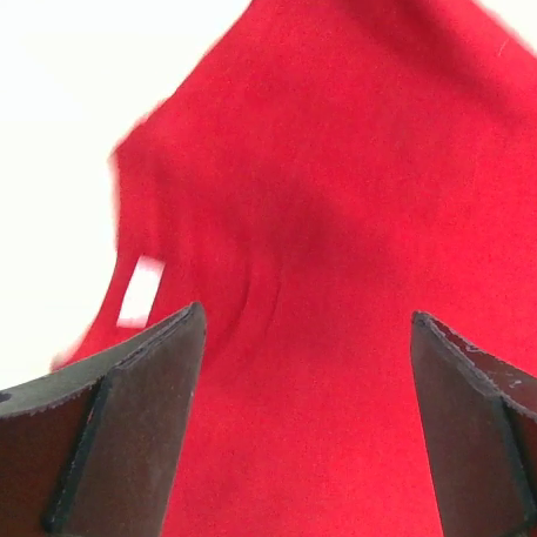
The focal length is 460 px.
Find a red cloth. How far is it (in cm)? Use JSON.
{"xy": [364, 162], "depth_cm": 28.4}
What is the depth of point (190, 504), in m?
0.318
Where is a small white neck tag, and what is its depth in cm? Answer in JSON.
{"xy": [145, 280], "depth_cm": 27.7}
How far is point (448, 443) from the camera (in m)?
0.104
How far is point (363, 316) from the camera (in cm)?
30.9
